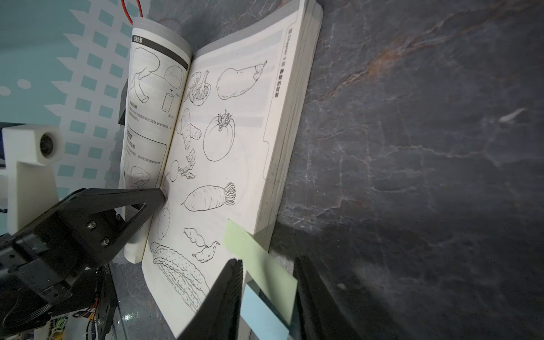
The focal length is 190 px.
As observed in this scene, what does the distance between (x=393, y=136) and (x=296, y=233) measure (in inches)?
2.90

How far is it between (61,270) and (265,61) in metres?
0.241

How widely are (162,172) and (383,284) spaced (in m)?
0.245

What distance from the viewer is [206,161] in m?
0.183

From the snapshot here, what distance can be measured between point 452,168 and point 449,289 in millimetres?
44

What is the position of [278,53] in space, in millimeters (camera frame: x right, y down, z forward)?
(8, -78, 143)

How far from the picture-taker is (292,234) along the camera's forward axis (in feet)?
0.397

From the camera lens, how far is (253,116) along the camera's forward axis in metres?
0.151

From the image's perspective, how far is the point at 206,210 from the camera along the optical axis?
16.9 cm

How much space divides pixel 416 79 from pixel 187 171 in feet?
0.644

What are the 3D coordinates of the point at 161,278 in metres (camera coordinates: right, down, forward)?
(-0.112, 0.111, 0.201)

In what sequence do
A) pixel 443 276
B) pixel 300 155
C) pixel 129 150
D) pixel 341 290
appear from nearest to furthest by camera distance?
pixel 443 276, pixel 341 290, pixel 300 155, pixel 129 150

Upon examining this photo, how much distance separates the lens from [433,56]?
89mm

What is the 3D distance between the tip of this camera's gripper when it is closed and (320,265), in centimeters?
3.1

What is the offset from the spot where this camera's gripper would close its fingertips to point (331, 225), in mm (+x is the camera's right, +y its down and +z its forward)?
(35, -19, 11)

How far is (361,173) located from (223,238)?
102mm

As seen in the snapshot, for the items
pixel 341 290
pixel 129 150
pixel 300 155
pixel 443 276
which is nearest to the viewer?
pixel 443 276

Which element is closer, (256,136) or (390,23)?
(390,23)

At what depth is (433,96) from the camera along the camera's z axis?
0.086 m

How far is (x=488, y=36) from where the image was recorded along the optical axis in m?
0.078

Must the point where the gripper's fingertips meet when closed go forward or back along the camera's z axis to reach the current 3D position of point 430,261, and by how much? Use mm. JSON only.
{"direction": "back", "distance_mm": 18}

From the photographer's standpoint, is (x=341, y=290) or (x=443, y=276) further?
(x=341, y=290)

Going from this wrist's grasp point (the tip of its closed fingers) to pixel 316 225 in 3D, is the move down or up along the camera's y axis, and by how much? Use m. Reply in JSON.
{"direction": "up", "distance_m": 0.018}

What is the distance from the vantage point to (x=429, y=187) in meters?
0.082

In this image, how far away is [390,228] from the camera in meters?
0.088

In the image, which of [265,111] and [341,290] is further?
[265,111]

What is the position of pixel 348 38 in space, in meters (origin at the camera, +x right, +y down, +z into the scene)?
(0.051, -0.074, 0.119)
